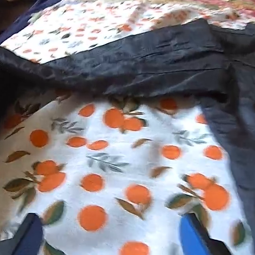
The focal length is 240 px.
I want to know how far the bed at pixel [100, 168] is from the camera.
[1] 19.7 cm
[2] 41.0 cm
1
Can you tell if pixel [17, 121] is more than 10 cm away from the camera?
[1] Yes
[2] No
1
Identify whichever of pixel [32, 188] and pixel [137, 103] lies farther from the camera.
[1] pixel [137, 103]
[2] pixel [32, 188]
1
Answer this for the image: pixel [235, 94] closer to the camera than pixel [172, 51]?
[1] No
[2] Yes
2
